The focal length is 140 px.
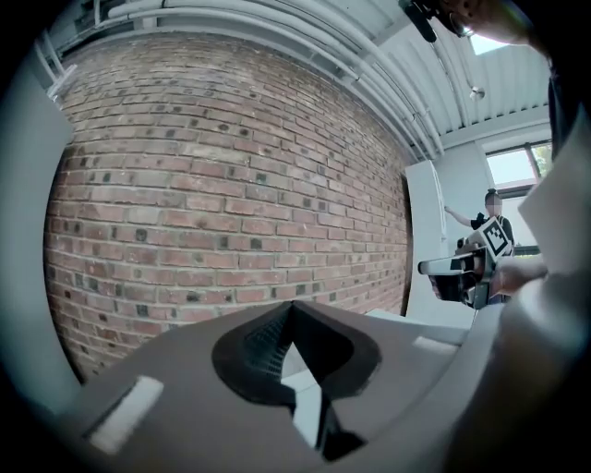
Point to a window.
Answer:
(517, 166)

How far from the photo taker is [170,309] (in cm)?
31.2

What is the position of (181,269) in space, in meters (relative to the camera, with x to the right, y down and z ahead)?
(-0.327, 0.103, 0.342)

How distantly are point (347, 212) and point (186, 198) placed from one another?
67.7cm

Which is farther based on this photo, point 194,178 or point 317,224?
point 317,224

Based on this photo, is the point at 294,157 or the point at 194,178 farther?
the point at 294,157

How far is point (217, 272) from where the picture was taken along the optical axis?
1.284 feet

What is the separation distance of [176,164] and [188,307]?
0.446m

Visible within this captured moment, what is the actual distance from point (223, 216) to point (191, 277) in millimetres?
212

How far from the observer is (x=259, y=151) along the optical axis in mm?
470

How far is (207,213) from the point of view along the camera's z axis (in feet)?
1.264

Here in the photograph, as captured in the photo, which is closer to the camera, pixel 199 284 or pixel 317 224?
pixel 199 284

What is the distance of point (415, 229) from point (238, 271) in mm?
1370

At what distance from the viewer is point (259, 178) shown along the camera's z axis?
1.539ft

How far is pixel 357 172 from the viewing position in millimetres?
745

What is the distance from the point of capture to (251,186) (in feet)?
1.489

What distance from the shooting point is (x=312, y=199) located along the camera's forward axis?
1.875ft

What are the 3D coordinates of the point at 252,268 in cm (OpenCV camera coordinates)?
(-13.2, 11.2, 44.4)
